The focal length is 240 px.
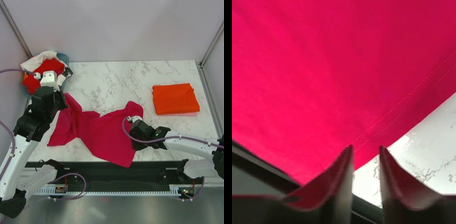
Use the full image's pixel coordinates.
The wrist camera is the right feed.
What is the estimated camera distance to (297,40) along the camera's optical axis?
0.167 m

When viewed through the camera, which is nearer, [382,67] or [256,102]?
[382,67]

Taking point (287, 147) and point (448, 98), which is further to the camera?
point (287, 147)

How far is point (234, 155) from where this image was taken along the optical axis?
0.745ft

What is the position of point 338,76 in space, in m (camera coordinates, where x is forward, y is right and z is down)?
(0.168, -0.003, -0.024)

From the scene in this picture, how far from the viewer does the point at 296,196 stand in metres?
0.078

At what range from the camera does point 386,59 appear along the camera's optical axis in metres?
0.154

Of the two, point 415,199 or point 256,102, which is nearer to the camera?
point 415,199

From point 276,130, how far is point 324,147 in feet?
0.136

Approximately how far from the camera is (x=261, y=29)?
17.2 centimetres

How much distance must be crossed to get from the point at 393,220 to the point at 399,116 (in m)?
0.092

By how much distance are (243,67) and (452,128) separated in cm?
15.9

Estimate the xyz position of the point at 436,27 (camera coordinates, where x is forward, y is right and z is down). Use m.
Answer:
(0.139, 0.055, -0.050)

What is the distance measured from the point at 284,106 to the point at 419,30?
4.40 inches

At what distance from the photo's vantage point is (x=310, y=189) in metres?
0.085

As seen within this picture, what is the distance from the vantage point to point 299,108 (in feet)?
0.611

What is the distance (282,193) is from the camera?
221 millimetres

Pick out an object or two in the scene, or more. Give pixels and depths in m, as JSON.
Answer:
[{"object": "shirt", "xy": [327, 52], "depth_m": 0.164}]
